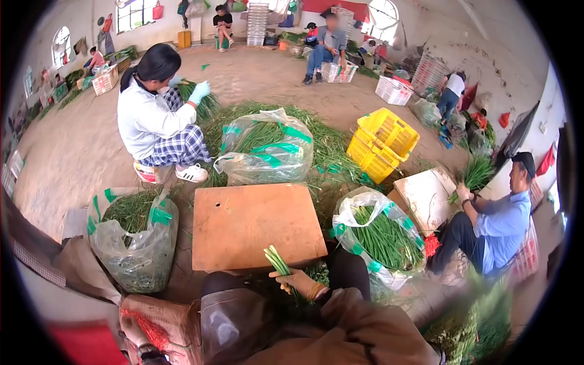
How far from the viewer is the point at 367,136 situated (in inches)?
50.39

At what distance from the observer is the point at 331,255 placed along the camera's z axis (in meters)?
0.740

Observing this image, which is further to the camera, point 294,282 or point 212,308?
point 294,282

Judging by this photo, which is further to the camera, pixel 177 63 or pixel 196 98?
pixel 196 98

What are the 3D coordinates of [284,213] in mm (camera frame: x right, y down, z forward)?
(-12, 173, 767)

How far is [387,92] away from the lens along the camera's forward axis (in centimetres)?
281.8

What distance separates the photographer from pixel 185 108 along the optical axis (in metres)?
0.799

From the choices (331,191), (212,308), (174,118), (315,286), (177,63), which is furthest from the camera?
(331,191)

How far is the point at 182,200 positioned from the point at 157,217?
342 mm

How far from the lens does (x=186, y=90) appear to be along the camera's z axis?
104.2 centimetres

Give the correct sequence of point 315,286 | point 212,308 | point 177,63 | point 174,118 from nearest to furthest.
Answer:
point 212,308, point 315,286, point 177,63, point 174,118

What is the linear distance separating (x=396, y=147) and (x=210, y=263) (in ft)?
6.442

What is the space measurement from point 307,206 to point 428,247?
2.575ft

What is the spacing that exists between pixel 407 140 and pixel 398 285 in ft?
4.866

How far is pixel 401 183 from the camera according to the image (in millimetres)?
992

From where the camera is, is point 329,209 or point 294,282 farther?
point 329,209

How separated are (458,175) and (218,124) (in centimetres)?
293.4

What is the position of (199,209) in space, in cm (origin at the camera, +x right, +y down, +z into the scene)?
(-36.5, 15.5, 70.2)

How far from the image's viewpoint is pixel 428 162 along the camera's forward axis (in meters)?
1.907

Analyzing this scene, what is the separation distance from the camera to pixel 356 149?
1.396 m

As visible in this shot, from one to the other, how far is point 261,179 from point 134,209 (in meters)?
0.703

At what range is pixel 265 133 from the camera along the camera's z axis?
1081mm

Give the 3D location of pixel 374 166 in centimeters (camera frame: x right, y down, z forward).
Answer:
(67.3, -4.4, 133.2)
